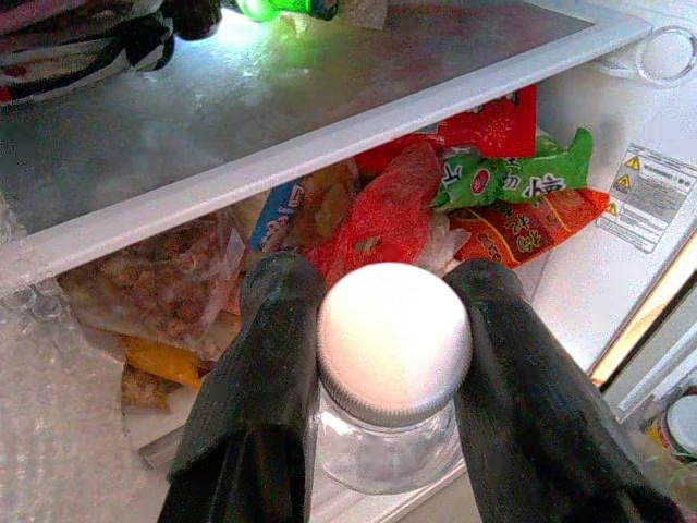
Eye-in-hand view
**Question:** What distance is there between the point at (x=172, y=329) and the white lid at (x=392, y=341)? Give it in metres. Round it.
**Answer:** 0.30 metres

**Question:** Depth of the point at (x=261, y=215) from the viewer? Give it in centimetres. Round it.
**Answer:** 43 centimetres

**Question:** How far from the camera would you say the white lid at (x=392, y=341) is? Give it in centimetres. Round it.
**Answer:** 8 centimetres

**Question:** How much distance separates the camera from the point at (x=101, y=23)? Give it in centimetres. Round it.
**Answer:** 37 centimetres

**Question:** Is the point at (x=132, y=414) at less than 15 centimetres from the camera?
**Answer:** no

